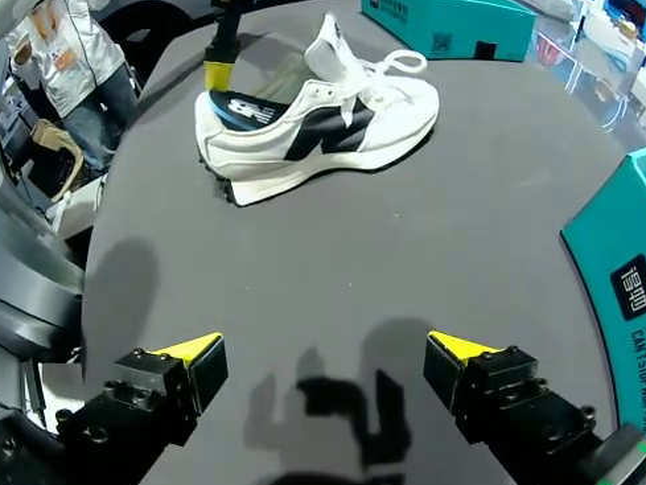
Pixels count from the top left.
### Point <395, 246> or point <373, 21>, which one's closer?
Should be point <395, 246>.

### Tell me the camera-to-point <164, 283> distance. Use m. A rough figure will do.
About 0.27 meters.

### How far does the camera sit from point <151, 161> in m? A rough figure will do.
Close to 0.37 meters.

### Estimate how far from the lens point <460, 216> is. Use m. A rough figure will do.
Looks like 0.27 meters.

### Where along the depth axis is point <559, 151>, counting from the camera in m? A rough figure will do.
Around 0.30 meters.

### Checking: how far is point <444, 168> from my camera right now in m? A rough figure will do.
Close to 0.30 meters.

